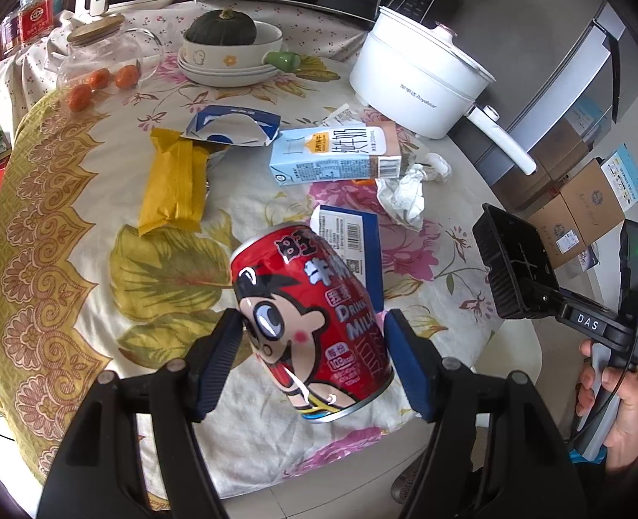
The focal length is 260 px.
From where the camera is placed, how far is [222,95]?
0.931 feet

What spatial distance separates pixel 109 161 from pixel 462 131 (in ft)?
2.392

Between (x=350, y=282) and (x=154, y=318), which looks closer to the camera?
(x=350, y=282)

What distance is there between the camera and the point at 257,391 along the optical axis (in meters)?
0.163

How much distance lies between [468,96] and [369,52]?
0.576 feet

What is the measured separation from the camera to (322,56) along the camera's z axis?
431 millimetres

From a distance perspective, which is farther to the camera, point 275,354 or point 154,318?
point 154,318

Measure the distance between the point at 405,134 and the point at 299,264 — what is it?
1.261 feet

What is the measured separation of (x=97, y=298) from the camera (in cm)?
14.3

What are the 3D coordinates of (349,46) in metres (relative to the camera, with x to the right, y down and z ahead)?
(0.072, -0.471, 0.424)

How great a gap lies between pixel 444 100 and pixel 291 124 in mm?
242

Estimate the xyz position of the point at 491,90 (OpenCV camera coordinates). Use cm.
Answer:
(42.3, -39.7, 41.2)

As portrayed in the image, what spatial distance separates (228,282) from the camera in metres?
0.192

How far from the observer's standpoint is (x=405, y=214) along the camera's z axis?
242mm

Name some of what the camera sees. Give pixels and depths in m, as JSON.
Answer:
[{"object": "yellow wrapper", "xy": [175, 186], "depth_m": 0.184}, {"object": "blue carton", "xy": [357, 236], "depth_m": 0.217}, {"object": "floral tablecloth", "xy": [165, 274], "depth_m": 0.174}, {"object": "milk carton", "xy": [332, 155], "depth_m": 0.210}, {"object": "red milk drink can", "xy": [313, 324], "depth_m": 0.097}]

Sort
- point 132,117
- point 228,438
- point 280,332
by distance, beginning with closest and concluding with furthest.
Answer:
point 280,332, point 228,438, point 132,117

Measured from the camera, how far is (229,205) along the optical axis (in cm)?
22.0

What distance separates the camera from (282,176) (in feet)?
0.767
